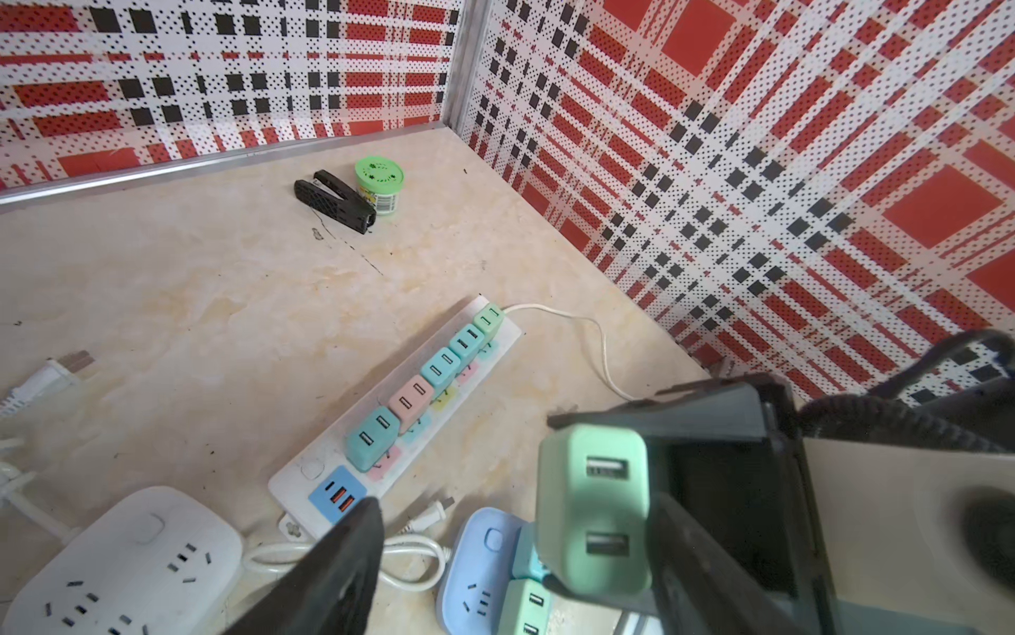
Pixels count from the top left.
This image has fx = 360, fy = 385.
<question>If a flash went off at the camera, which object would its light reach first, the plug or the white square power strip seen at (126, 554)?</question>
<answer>the plug</answer>
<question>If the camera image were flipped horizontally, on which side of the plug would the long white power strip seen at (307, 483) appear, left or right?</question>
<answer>right</answer>
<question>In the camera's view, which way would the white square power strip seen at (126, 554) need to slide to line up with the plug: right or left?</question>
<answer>right</answer>
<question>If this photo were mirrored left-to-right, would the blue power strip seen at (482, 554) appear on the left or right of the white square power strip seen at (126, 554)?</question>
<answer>left</answer>
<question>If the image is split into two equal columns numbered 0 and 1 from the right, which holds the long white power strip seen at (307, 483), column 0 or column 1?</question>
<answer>column 1</answer>
